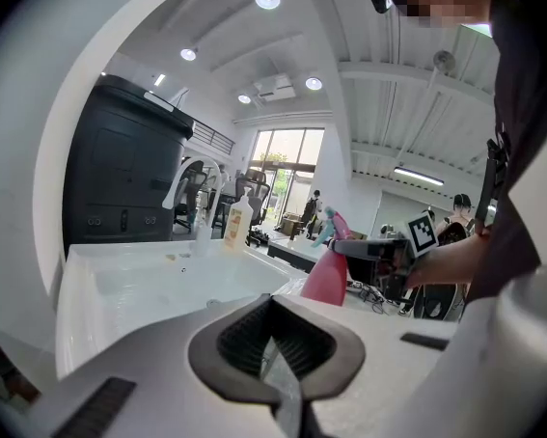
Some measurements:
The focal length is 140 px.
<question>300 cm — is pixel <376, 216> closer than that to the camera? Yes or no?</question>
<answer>No</answer>
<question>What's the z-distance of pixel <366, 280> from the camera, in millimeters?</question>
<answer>254</answer>
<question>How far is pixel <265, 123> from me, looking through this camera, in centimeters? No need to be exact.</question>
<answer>622</answer>
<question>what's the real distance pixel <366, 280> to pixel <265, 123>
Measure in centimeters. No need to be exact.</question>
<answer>757</answer>
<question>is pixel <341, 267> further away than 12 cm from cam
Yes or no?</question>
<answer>Yes</answer>
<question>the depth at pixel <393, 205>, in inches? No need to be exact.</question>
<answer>150</answer>
